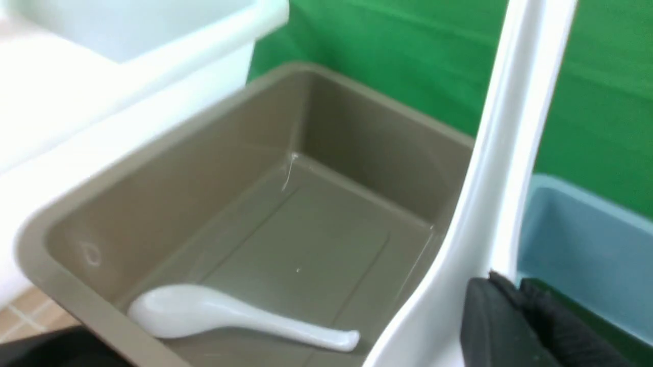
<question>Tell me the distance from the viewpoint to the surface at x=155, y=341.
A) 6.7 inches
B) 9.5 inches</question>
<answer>B</answer>
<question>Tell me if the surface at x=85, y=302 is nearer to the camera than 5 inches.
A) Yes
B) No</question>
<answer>B</answer>
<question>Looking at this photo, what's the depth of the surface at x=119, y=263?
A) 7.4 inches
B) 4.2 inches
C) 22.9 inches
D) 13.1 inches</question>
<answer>D</answer>
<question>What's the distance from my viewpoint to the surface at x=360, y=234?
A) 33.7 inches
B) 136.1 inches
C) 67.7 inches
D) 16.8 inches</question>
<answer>D</answer>
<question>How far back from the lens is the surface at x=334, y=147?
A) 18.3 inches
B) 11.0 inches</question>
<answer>A</answer>
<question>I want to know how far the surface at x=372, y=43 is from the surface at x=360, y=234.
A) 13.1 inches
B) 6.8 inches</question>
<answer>B</answer>
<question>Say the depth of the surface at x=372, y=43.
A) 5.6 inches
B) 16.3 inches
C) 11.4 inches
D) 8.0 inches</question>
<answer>B</answer>
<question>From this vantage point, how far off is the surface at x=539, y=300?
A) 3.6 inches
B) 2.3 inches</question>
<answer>A</answer>
